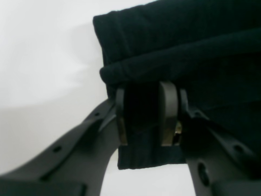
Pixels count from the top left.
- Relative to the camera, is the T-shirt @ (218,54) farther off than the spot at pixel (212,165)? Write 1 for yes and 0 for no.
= 1
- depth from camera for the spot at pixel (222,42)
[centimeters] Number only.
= 9.7
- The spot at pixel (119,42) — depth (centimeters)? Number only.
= 10.8
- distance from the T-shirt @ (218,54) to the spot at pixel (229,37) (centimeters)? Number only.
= 1.4
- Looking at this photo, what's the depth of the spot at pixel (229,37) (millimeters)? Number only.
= 97
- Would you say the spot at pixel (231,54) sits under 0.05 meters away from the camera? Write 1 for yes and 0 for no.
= 0
